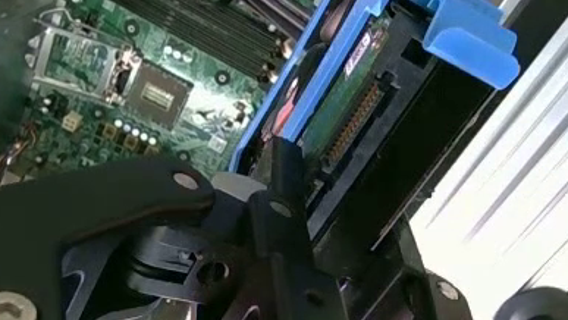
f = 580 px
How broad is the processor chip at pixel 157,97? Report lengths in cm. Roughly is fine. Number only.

4

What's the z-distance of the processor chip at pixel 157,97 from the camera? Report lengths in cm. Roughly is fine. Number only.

45

